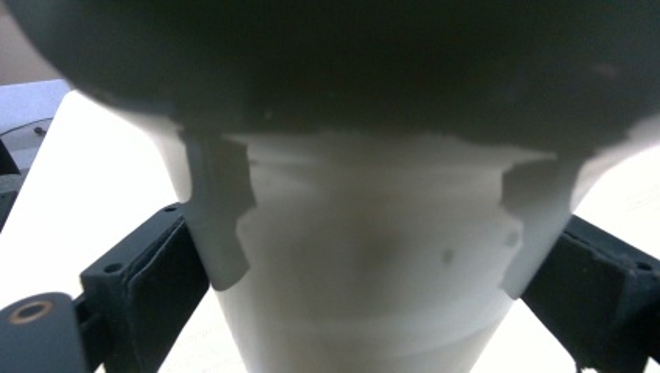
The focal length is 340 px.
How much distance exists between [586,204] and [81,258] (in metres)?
0.329

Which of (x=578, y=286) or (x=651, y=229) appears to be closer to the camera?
(x=578, y=286)

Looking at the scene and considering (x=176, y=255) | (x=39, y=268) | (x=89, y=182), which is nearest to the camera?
(x=176, y=255)

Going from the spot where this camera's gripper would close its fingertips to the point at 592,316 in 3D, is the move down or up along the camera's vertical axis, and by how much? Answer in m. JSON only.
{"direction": "down", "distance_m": 0.018}

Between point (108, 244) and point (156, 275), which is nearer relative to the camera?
point (156, 275)

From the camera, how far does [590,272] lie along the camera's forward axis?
0.216ft

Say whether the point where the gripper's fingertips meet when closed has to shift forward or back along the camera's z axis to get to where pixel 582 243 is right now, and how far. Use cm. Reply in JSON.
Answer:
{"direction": "back", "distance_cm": 4.5}

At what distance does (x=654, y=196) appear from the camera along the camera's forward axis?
0.795 ft

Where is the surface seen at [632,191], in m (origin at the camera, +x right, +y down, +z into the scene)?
(0.223, 0.004, 0.247)

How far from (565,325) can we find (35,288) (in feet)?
0.785

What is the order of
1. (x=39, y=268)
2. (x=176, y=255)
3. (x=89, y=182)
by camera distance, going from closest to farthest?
1. (x=176, y=255)
2. (x=39, y=268)
3. (x=89, y=182)

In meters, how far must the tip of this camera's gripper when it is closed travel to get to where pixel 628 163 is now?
0.287

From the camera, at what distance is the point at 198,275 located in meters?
0.082

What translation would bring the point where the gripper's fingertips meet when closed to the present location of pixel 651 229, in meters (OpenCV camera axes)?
(0.198, 0.020, 0.103)

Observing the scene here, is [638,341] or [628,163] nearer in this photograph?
[638,341]

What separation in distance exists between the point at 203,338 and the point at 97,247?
9.8cm

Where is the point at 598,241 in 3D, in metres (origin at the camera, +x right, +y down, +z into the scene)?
(0.055, 0.011, 0.069)

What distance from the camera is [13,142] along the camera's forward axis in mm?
1734

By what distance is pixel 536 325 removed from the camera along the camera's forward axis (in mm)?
165

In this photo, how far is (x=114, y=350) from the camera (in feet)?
0.207

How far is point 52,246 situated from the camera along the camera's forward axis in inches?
8.11

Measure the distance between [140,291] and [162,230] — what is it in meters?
0.015

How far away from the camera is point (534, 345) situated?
6.19 inches

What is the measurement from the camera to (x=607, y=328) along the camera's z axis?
0.210 feet

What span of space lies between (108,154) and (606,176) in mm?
407

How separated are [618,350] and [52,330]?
10.1 cm

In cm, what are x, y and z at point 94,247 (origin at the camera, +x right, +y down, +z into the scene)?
(-14.4, 3.7, 20.5)
